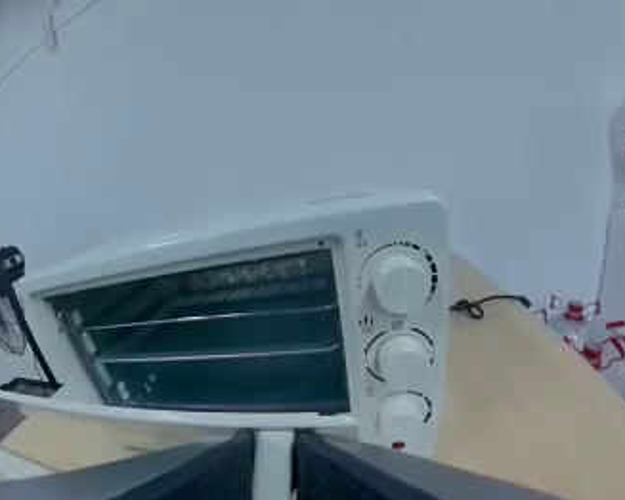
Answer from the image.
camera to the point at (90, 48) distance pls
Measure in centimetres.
Approx. 95.0 cm
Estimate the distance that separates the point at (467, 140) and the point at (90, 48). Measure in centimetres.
Approx. 159.1 cm
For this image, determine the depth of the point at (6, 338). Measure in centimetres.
Approx. 87.9 cm
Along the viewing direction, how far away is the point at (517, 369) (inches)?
Approx. 14.5 in
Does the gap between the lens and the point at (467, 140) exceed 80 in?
No
